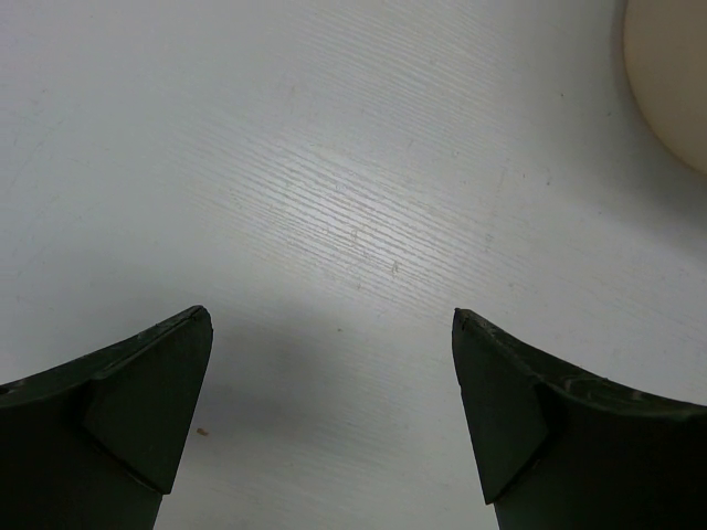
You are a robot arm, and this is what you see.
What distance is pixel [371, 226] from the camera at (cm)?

Around 27.0 cm.

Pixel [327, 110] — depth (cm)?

Roughly 26.6 cm.

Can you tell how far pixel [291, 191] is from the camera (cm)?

The depth is 26.3 cm.

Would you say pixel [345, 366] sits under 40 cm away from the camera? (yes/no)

Yes

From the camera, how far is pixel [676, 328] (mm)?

302 mm.

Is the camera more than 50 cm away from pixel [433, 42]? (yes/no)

No

